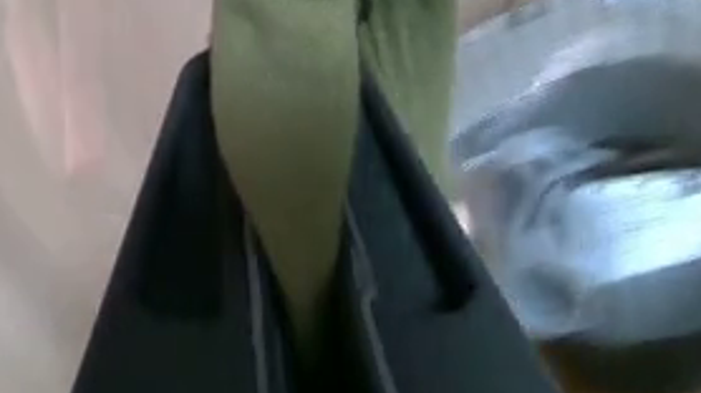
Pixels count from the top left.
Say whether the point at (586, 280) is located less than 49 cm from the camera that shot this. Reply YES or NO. NO.
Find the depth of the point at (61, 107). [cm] About 79.8 cm.
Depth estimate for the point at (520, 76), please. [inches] About 46.3 in.
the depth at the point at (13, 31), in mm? About 724 mm.
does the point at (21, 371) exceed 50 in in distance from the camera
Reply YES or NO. NO.
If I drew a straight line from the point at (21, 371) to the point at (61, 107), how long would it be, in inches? About 11.7 in.
